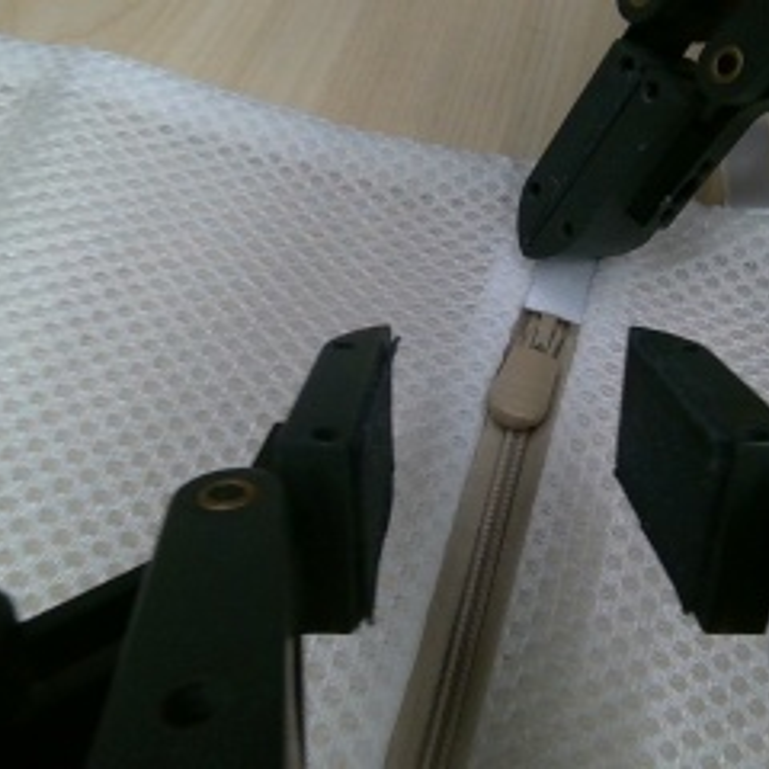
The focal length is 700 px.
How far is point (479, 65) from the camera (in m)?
0.167
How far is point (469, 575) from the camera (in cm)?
11.7
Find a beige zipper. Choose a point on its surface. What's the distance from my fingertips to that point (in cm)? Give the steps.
Where the fingertips would meet: at (523, 397), depth ≈ 11.2 cm
Beige zipper: at (488, 562), depth ≈ 11.8 cm
Ahead = object depth - fingertip depth = 11.8 - 11.2 = 0.6 cm
Right of the fingertips ≈ -0.5 cm
Down from the fingertips ≈ 2.8 cm
Straight-line distance = √(ahead² + right² + down²) = √(0.6² + (-0.5)² + 2.8²) = 2.9 cm
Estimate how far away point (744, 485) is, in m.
0.067
